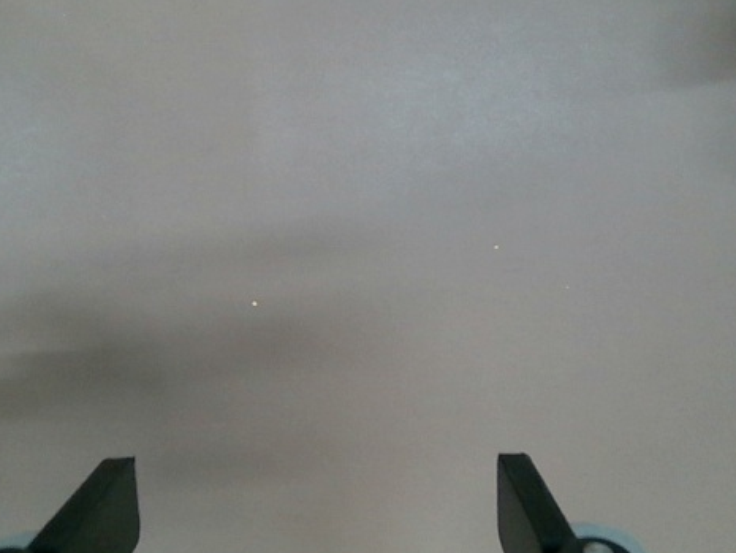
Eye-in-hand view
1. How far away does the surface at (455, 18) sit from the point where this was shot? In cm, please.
About 56.2 centimetres.
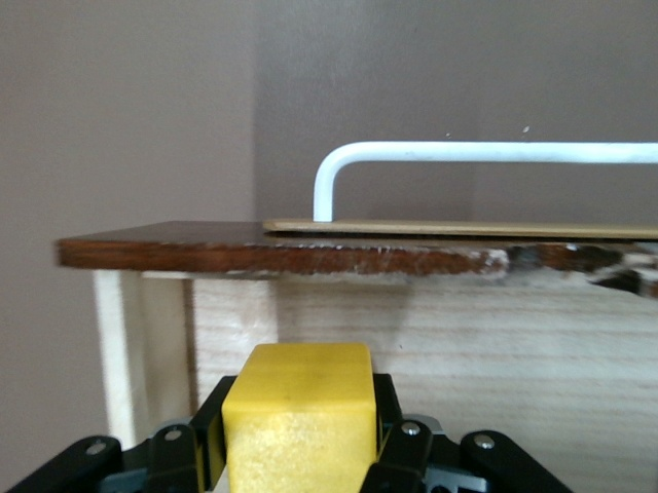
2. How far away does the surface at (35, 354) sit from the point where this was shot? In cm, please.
About 34.5 centimetres.
